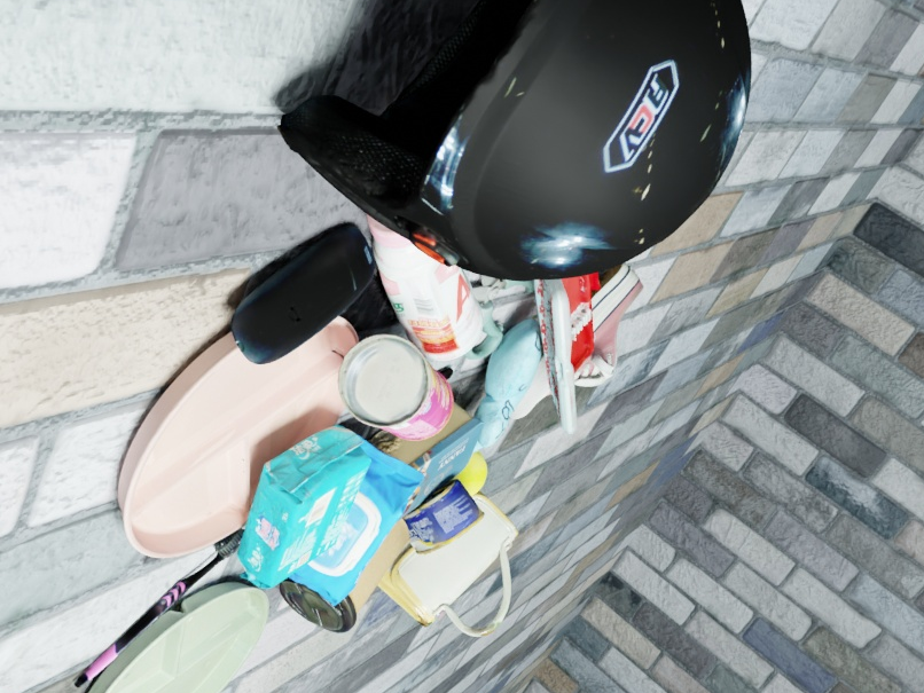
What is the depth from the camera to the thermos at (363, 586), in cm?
110.2
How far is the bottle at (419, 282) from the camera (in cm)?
82.3
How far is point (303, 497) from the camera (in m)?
0.845
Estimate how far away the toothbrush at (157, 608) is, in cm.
89.8
